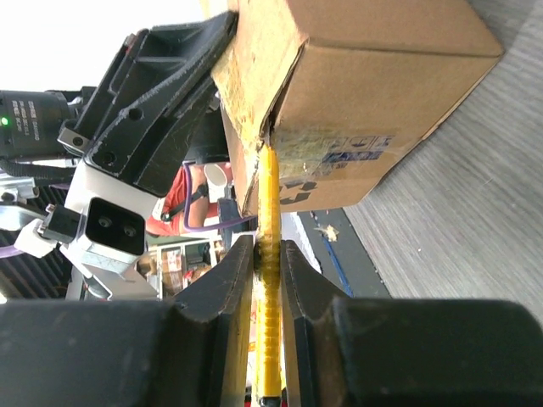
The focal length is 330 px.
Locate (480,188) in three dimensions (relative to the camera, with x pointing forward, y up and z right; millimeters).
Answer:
(159, 7, 100)

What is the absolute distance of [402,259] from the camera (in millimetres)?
231

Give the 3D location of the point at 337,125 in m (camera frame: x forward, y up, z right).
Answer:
(0.158, 0.037, 0.031)

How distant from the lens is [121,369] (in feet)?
0.096

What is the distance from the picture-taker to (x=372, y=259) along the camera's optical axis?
0.899 feet

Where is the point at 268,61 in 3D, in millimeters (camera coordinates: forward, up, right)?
(143, 61, -2)

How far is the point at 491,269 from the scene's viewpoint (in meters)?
0.158

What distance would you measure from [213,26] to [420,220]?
0.552 feet

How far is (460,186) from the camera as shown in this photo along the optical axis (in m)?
0.171

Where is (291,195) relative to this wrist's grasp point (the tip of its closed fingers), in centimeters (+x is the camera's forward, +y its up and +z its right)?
(6.5, 2.3, 1.5)

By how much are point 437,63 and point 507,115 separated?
3.9 cm

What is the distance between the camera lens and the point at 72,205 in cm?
21.8

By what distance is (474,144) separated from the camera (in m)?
0.159

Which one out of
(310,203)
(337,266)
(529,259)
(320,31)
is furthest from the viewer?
(337,266)

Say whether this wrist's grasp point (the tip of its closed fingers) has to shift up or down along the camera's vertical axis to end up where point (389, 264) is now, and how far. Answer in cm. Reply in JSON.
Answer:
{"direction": "down", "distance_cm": 2.8}

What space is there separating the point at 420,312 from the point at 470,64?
0.144 meters

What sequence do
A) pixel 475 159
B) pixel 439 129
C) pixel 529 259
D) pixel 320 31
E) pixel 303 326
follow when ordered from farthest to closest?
pixel 439 129
pixel 475 159
pixel 529 259
pixel 320 31
pixel 303 326

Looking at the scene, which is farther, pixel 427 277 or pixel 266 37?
pixel 427 277

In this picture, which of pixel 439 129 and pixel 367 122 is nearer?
pixel 367 122

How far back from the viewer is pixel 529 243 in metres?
0.138

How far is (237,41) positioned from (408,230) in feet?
0.518

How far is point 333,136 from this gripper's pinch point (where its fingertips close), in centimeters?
6.3

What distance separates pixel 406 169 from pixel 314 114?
9.7cm

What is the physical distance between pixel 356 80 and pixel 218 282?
9.7 cm

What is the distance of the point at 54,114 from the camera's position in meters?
0.255

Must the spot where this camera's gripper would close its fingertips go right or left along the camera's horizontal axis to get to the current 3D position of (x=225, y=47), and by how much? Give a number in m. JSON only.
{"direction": "left", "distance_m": 0.024}

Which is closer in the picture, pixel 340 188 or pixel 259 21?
pixel 259 21
